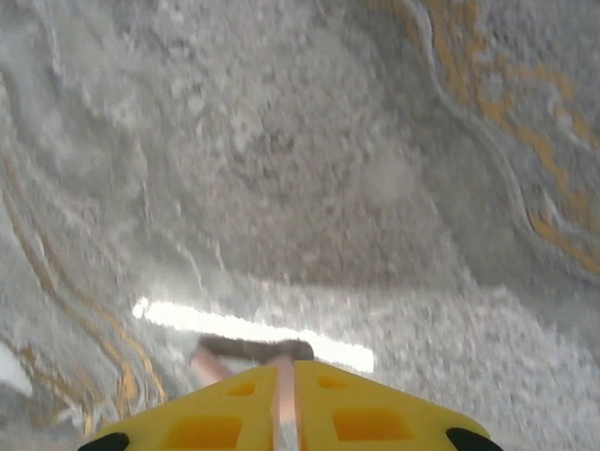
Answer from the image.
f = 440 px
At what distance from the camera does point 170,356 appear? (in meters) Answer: Maybe 0.124m.
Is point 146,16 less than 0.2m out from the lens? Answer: yes
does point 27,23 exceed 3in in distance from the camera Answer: yes
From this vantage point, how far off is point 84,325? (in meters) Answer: The depth is 0.123m.
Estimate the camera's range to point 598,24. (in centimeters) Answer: I'd say 9.0cm.
